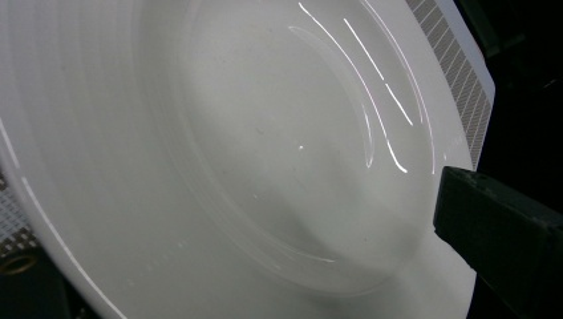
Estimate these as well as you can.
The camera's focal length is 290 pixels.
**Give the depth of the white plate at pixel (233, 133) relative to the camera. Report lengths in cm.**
11.4

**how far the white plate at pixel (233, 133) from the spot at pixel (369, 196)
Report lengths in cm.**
7.7

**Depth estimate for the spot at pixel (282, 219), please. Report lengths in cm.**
11.6

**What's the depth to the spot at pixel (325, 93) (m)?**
0.153

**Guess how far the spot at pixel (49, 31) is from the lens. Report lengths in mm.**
64

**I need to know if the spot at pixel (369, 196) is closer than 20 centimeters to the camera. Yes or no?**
yes

